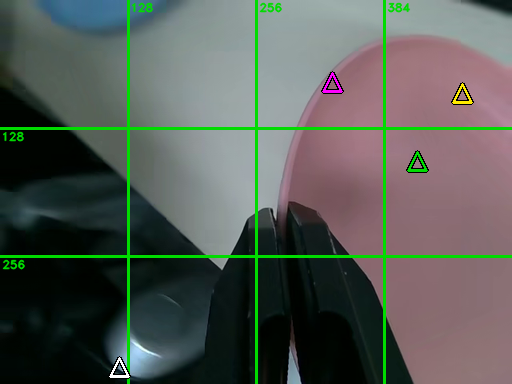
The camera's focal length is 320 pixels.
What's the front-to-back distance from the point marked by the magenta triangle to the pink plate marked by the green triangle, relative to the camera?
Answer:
The camera's distance to the pink plate marked by the green triangle is greater than its distance to the point marked by the magenta triangle by 3.6 cm.
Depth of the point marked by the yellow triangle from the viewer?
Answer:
The distance between the camera and the point marked by the yellow triangle comes out to 15.3 cm.
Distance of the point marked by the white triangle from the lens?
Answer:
The distance between the camera and the point marked by the white triangle comes out to 32.2 cm.
